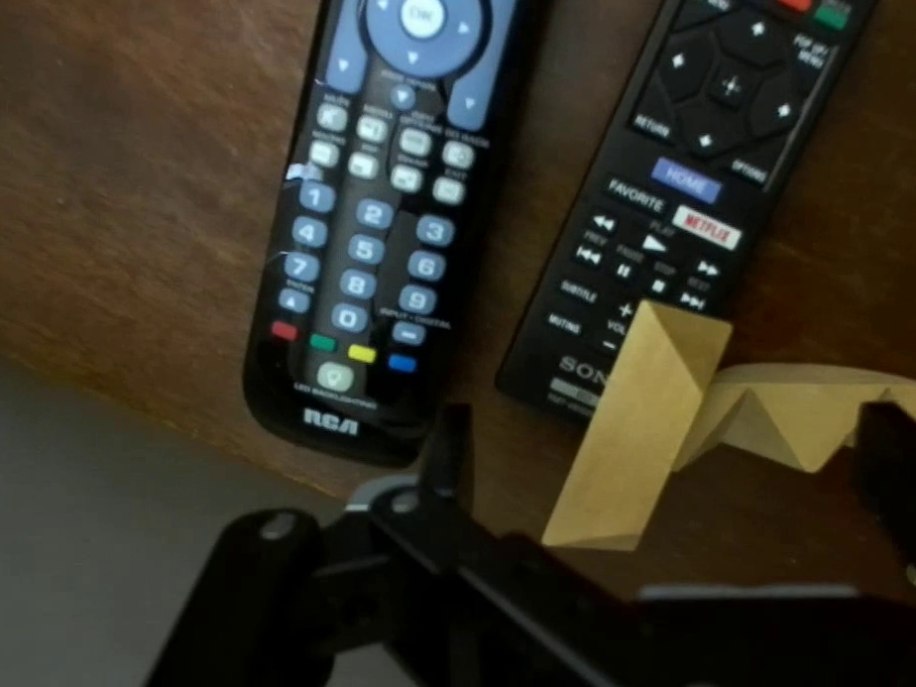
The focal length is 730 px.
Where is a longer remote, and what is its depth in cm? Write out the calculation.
Location: (757, 31)
Opposite edges: (605, 137), (767, 219)
Apparent size = sqrt((767 - 605)^2 + (219 - 137)^2) = 182 px
Real size: about 4.3 cm
Depth = focal length * real size / apparent size = 730 * 4.3 / 182 = 17.2 cm
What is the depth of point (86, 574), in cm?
22.4
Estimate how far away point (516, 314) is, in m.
0.198
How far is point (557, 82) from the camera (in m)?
0.185
